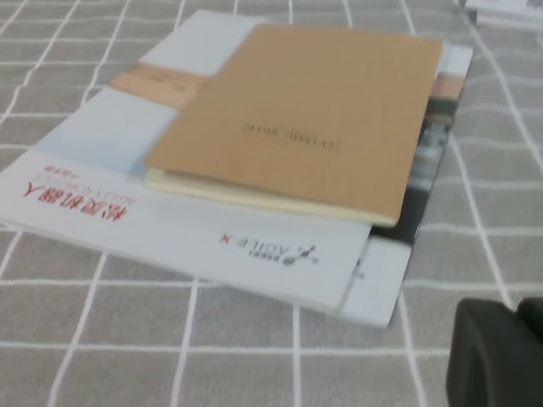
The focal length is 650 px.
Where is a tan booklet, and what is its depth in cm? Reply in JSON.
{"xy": [306, 126], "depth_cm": 38.5}
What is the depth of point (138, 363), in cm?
27.7
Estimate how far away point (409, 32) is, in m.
0.522
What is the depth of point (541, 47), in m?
0.494
